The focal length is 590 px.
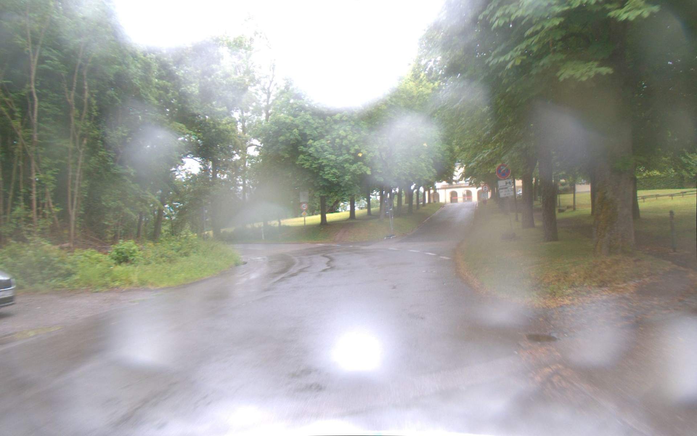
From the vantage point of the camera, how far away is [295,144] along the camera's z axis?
45.9 metres

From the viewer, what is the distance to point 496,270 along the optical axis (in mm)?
14615

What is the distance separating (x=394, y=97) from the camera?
158ft

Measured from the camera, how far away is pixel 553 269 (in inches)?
480

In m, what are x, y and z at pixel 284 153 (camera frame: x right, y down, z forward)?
(-5.42, -4.49, 45.52)

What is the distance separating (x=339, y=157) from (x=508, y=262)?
106ft

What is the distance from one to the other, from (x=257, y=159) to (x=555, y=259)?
3891cm

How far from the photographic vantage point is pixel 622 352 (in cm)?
663

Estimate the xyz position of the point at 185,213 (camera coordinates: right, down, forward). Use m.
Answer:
(-20.61, -0.07, 71.52)

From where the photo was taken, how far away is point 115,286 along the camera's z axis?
16790 millimetres

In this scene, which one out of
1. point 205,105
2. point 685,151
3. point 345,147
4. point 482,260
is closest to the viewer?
point 482,260

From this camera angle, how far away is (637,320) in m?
8.08

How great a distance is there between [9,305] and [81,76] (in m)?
19.0

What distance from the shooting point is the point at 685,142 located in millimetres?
28726

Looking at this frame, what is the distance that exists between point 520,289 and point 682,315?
12.8ft

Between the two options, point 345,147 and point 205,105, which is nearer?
point 205,105

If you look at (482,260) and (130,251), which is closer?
(482,260)

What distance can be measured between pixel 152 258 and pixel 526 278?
14702 millimetres

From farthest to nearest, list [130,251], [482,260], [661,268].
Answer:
[130,251]
[482,260]
[661,268]

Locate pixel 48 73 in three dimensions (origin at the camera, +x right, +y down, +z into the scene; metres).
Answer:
(-13.01, -5.70, 24.94)

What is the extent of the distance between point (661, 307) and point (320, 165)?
3736 centimetres

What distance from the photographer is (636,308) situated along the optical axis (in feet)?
28.2
